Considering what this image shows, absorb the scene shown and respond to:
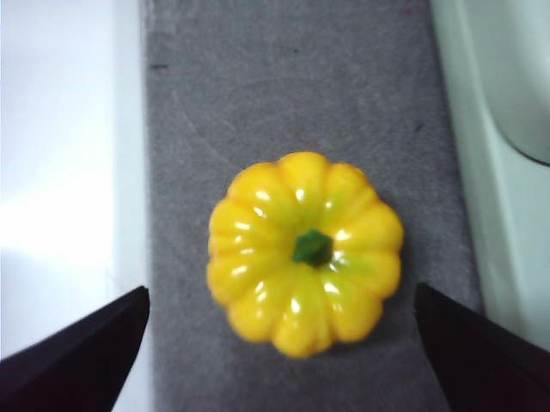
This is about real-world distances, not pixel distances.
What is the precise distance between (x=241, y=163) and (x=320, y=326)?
3.91 inches

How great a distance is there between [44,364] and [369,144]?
6.66 inches

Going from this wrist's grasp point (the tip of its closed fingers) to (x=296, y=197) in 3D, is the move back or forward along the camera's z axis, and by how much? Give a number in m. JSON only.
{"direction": "forward", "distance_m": 0.018}

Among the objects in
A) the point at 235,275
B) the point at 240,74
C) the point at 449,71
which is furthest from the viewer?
the point at 240,74

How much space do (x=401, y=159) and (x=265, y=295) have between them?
0.111 meters

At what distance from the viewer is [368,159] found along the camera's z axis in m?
0.202

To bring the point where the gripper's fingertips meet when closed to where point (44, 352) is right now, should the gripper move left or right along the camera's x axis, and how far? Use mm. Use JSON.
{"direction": "left", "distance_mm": 52}

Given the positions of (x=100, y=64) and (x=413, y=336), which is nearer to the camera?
(x=413, y=336)

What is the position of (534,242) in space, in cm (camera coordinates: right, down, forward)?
(8.9, 1.3, 13.6)

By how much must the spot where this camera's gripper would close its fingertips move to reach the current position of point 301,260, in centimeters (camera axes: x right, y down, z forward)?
(0.6, -1.0, 1.4)

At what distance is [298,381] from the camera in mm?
182

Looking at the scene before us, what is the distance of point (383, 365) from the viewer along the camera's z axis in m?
0.183

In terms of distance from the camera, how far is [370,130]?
0.672 ft

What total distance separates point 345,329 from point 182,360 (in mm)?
89

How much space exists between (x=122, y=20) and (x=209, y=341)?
0.181m

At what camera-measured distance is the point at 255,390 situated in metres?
0.181

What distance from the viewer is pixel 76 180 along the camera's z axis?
201mm

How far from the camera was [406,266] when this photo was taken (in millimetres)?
191

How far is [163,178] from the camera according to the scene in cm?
20.0

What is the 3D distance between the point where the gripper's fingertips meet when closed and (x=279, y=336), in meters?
0.019

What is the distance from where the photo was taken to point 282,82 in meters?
0.210

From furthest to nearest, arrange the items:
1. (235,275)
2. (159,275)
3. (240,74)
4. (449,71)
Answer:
(240,74) > (159,275) > (449,71) > (235,275)

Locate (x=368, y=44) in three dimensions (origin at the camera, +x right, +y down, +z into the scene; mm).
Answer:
(48, -89, 215)

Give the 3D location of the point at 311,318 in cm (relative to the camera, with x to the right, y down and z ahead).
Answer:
(1.0, 3.9, 13.3)

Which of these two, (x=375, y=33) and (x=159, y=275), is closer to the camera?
(x=159, y=275)

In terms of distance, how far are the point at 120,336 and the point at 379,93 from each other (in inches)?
6.72

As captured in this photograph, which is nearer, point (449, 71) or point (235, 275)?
point (235, 275)
